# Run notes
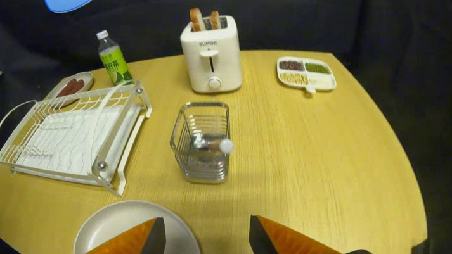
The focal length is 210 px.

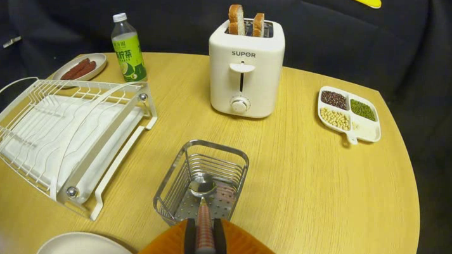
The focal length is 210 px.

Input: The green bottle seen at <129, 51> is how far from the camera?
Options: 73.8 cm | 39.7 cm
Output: 39.7 cm
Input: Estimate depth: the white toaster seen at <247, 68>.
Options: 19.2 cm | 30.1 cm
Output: 30.1 cm
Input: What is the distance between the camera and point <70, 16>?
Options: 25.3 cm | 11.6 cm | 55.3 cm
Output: 55.3 cm
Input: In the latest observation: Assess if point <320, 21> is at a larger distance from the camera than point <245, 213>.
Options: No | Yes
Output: Yes
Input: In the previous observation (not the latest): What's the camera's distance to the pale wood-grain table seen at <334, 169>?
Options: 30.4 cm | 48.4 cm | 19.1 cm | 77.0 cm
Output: 30.4 cm
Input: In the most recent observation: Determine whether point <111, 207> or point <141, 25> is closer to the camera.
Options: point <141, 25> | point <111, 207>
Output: point <111, 207>
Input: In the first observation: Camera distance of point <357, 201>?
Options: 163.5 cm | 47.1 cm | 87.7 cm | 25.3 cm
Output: 25.3 cm
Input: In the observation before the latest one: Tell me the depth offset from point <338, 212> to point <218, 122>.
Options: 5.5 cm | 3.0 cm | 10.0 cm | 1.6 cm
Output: 10.0 cm
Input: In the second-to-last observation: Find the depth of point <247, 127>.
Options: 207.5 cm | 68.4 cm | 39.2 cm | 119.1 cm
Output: 39.2 cm
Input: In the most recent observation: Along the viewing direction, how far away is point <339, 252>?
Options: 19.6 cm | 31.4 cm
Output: 19.6 cm
